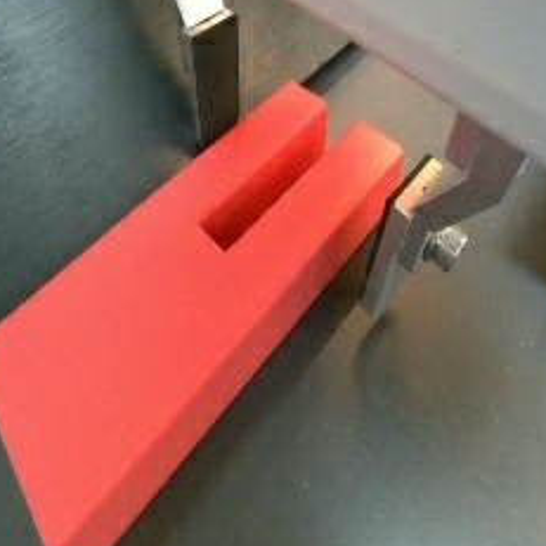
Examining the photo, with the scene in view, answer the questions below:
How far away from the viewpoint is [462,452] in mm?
115

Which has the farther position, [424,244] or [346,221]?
[346,221]

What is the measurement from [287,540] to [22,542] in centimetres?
7.9

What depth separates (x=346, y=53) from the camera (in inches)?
9.21

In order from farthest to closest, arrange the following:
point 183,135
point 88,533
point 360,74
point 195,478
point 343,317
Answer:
1. point 360,74
2. point 183,135
3. point 343,317
4. point 195,478
5. point 88,533

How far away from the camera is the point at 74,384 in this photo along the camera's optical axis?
0.095 metres

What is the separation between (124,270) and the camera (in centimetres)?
11.2

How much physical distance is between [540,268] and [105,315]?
160mm

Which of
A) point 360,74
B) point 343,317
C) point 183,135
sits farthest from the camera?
point 360,74

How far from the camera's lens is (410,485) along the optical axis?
0.365 ft

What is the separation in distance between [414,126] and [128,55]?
142 mm

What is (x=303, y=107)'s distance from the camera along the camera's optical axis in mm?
150

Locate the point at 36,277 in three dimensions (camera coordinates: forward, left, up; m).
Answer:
(0.135, 0.089, -0.001)

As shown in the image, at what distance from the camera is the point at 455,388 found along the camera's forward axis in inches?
4.93

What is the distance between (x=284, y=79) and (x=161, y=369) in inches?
5.59

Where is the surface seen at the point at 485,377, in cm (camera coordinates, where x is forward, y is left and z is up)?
(12.7, -7.3, -2.7)

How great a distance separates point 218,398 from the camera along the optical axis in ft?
0.351

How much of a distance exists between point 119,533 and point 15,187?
3.94 inches

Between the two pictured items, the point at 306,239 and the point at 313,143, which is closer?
the point at 306,239

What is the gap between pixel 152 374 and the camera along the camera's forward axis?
0.097 metres

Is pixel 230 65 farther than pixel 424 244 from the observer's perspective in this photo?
Yes

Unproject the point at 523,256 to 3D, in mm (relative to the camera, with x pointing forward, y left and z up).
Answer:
(150, -101, 5)

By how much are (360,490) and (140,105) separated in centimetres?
14.1
